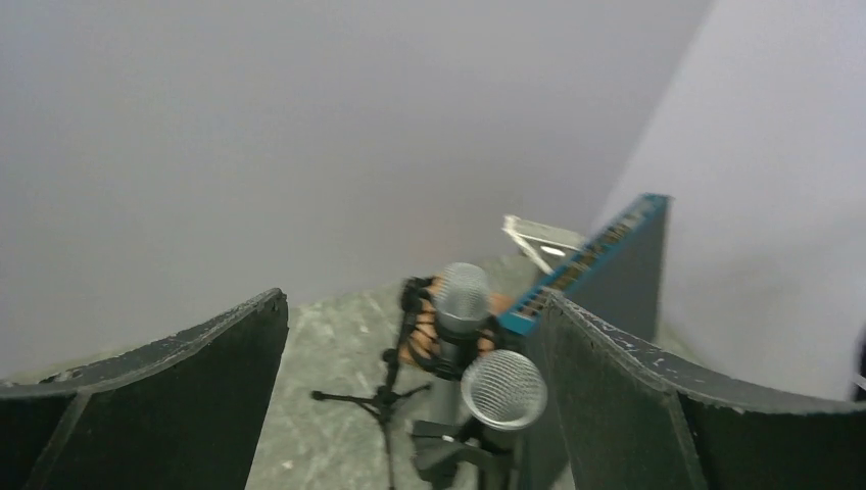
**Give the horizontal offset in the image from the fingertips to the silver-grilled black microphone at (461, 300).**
Right 0.029 m.

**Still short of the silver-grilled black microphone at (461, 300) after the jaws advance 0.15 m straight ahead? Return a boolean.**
False

